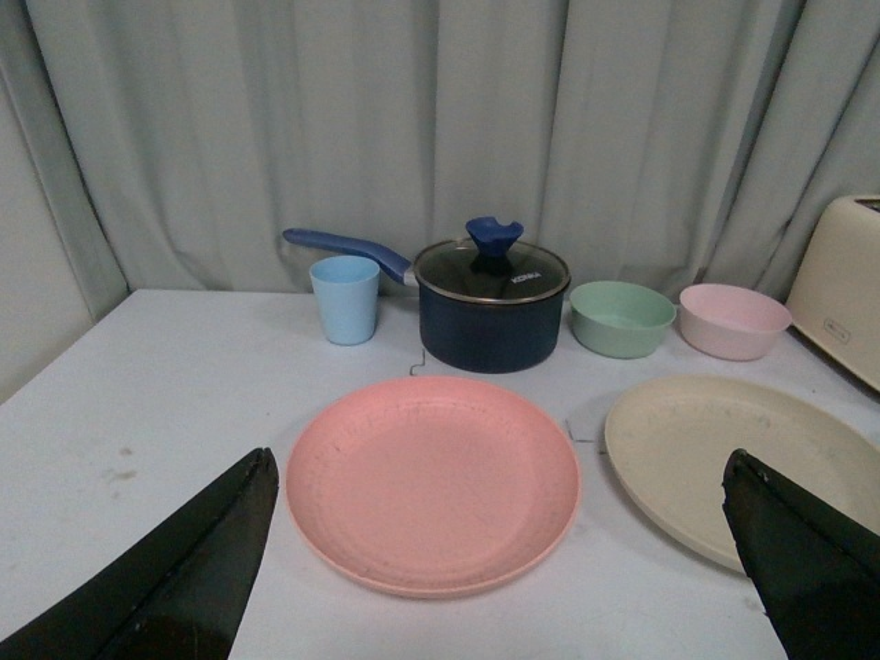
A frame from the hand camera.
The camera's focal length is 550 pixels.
gripper-frame offset to the pink plate at [432, 487]? Answer in a sentence. 1.4 cm left, 25.2 cm down and 24.2 cm forward to get there.
